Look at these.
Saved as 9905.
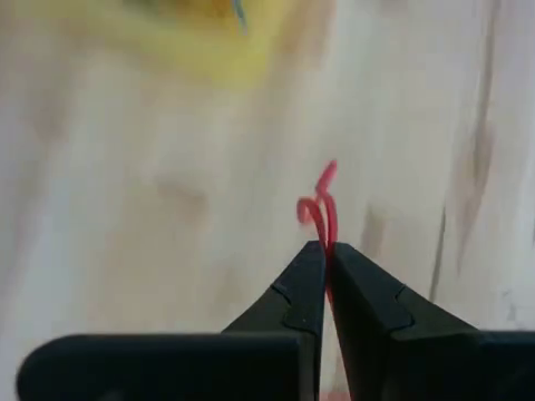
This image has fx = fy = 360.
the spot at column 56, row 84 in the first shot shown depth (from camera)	207 millimeters
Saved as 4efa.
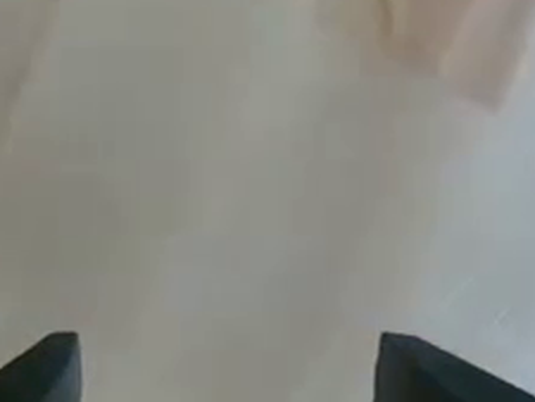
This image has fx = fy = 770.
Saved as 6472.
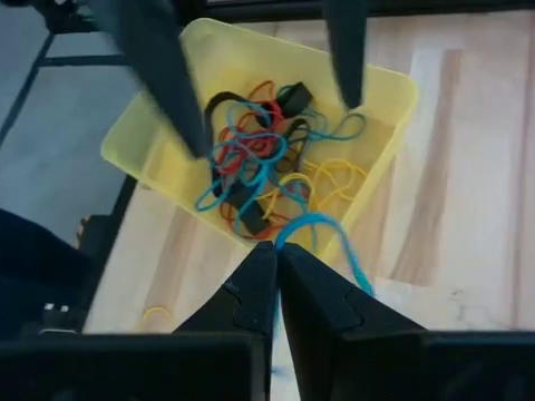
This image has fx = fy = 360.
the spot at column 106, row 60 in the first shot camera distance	207 millimeters
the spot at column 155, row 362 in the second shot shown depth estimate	140 millimeters
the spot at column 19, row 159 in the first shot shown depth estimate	203 millimeters
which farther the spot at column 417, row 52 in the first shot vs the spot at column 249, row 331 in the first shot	the spot at column 417, row 52 in the first shot
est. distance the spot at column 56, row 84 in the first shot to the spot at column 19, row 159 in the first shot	45 millimeters
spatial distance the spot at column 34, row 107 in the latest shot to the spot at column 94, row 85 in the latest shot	387 millimeters
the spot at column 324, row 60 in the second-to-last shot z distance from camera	149 millimeters
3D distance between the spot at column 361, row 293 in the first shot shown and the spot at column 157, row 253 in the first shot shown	147 millimeters
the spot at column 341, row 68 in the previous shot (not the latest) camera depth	150 millimeters
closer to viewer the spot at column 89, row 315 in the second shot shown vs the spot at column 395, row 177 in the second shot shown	the spot at column 89, row 315 in the second shot shown
